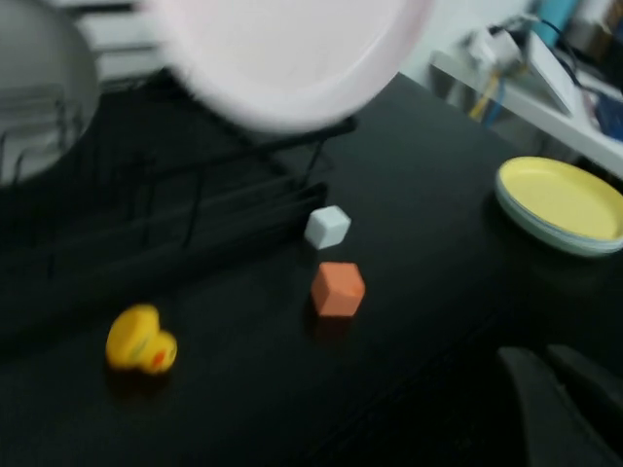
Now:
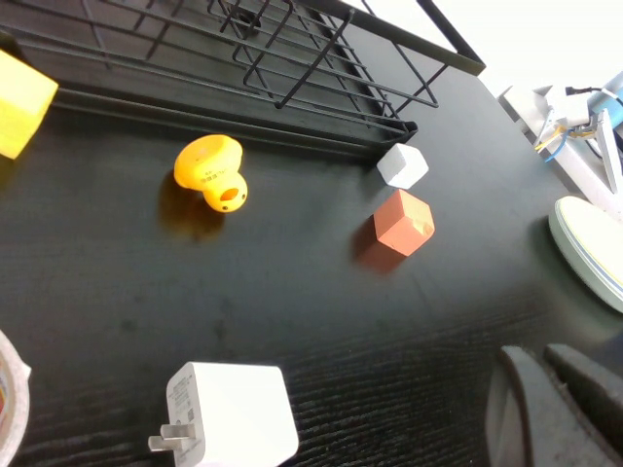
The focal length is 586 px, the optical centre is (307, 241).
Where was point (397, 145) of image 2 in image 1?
[314, 213]
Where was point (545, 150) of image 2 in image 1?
[489, 101]
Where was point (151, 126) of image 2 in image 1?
[79, 320]
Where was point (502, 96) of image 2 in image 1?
[430, 64]
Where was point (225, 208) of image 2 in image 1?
[160, 370]
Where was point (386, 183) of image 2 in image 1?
[317, 249]
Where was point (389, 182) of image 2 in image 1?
[319, 246]
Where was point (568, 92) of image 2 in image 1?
[491, 32]
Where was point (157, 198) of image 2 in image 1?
[100, 390]
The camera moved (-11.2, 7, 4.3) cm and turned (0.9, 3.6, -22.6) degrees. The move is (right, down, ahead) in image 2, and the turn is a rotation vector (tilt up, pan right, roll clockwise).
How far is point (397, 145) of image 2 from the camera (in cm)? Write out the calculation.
In image 1: (314, 213)
Lens distortion: small
With the camera's turn undone = (314, 213) rotated by (-0.9, -3.6, 22.6) degrees = (287, 220)
Shift in x = 287 - 397 = -110 px
Pixels from centre = 287 - 307 = -20 px
Depth = (focal length * move right - pixels from centre * move ahead) / shift = (586 * (-11.2) - (-20) * 4.3) / (-110) = (-6563.2 - (-86)) / (-110) = -6477.2 / (-110) = 58.9 cm
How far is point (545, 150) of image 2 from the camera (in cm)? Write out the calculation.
In image 1: (489, 101)
Lens distortion: small
With the camera's turn undone = (489, 101) rotated by (-0.9, -3.6, 22.6) degrees = (487, 185)
Shift in x = 487 - 545 = -58 px
Pixels from centre = 487 - 307 = 180 px
Depth = (focal length * move right - pixels from centre * move ahead) / shift = (586 * (-11.2) - 180 * 4.3) / (-58) = (-6563.2 - 774) / (-58) = -7337.2 / (-58) = 126.5 cm
